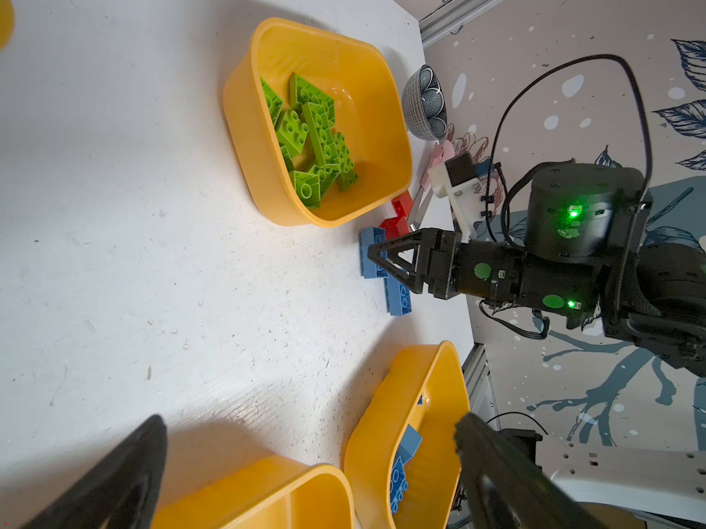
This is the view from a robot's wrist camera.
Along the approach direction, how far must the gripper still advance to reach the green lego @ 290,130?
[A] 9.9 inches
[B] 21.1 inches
[A]
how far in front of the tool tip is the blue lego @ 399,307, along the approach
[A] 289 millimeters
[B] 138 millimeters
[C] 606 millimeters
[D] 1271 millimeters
[A]
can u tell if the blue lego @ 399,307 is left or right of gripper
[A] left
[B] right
[B]
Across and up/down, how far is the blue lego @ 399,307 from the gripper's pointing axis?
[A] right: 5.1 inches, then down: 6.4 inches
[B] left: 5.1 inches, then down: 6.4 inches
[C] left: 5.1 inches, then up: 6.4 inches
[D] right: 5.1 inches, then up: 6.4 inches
[A]
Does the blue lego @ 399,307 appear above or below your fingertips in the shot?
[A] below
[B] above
[B]
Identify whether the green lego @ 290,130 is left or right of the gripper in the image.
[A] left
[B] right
[A]
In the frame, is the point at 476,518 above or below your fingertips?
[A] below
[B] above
[A]
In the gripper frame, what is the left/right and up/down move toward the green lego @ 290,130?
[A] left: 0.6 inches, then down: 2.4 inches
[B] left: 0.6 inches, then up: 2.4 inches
[B]
